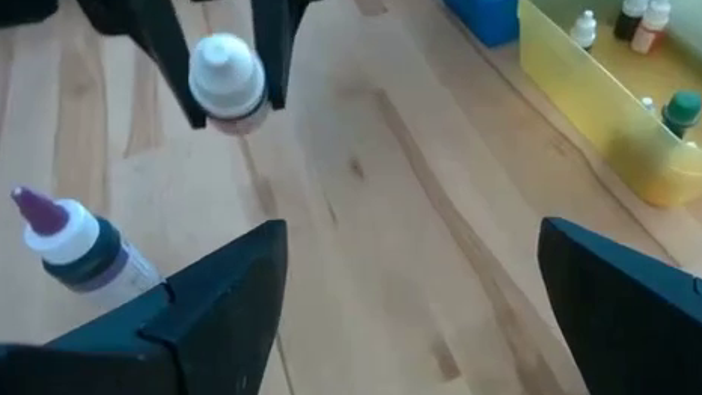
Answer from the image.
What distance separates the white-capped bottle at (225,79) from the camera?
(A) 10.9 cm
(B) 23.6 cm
A
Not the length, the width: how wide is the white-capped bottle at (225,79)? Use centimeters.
1.7 cm
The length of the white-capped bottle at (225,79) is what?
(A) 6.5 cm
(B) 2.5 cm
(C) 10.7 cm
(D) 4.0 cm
B
